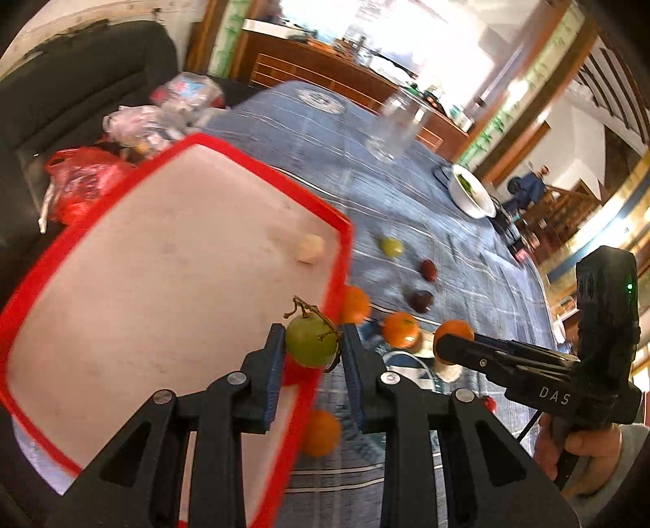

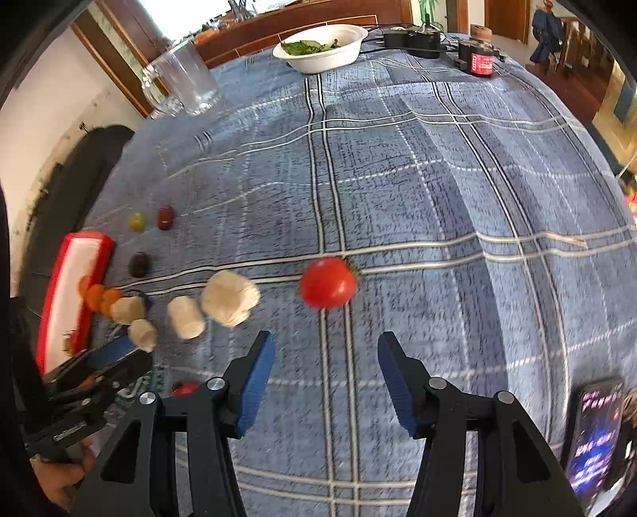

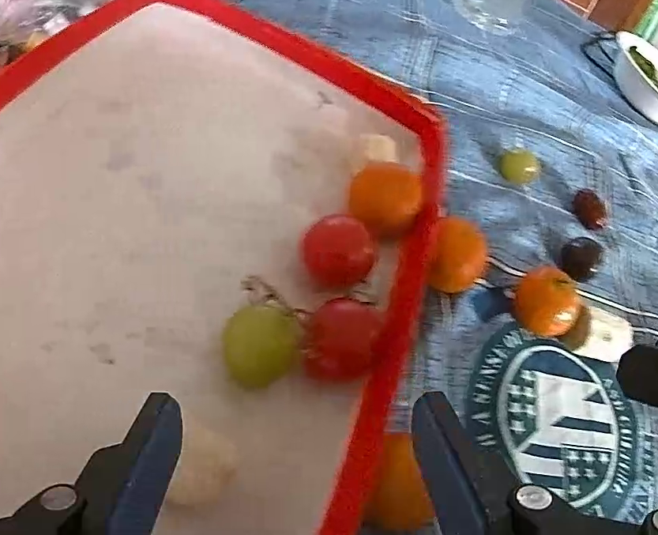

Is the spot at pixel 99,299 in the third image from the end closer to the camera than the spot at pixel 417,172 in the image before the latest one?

Yes

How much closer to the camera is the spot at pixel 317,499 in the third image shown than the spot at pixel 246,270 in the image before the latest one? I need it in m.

0.033 m

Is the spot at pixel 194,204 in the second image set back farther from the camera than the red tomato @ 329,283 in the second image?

Yes

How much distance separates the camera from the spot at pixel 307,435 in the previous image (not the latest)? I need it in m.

0.129 m

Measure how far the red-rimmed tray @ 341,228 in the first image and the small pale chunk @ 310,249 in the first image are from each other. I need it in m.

0.062 m

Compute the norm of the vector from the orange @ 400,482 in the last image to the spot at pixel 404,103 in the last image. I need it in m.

0.209 m

